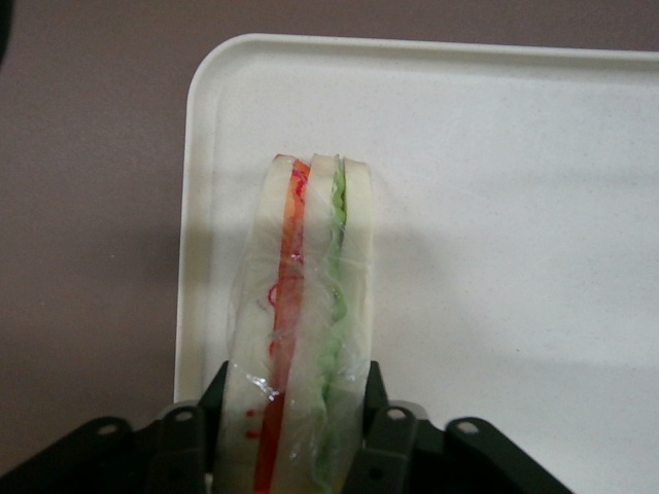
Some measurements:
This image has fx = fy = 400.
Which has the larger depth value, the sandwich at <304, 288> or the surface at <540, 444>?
the surface at <540, 444>

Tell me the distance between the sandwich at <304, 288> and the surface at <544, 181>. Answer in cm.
12.6 cm

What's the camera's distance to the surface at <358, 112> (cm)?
19.6 cm

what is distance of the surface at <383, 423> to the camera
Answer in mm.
112 mm

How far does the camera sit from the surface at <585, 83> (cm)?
18.0 cm

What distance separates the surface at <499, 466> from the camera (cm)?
9.2 cm

